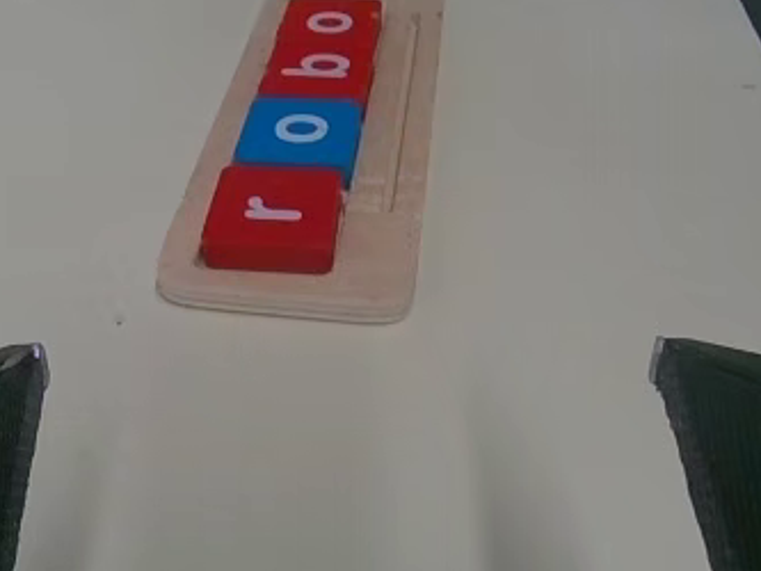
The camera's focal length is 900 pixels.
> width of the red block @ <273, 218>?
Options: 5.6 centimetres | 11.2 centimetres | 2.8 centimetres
2.8 centimetres
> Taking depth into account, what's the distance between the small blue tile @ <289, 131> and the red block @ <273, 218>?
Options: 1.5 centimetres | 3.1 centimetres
3.1 centimetres
